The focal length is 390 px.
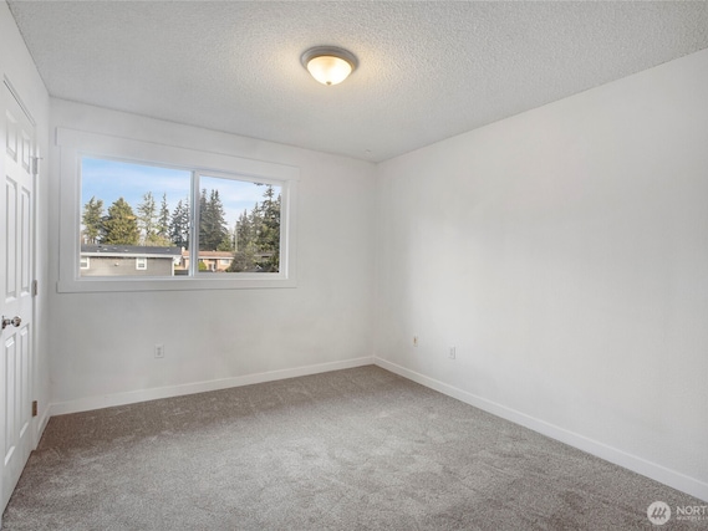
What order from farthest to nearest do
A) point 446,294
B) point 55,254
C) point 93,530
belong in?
point 446,294
point 55,254
point 93,530

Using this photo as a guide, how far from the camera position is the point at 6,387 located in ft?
6.72

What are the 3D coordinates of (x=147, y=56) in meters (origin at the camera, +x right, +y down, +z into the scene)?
(-1.24, -1.26, 2.41)

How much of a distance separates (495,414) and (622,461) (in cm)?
95

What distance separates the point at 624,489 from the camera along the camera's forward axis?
218 centimetres

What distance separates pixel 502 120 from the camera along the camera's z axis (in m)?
3.24

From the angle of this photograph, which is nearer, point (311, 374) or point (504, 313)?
point (504, 313)

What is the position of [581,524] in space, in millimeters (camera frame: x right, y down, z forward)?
(1109, 1258, 1892)

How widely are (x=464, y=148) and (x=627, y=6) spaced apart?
1.78 m

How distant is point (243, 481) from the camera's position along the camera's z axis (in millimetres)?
2249

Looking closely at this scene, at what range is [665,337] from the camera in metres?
2.26

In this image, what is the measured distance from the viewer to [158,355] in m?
3.49

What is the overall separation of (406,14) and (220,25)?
3.17ft

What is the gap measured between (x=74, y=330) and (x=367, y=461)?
2.50m

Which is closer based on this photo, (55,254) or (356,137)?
(55,254)

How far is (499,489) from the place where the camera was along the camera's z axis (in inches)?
85.5

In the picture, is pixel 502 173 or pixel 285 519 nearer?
pixel 285 519

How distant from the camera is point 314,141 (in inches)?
157

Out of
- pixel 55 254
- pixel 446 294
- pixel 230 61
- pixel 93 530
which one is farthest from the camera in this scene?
pixel 446 294

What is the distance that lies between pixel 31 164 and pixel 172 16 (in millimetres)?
1336

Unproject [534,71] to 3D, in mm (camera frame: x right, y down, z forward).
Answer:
(1141, -1226, 2462)

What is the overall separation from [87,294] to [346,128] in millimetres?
2565

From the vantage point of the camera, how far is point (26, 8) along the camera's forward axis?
1986 millimetres
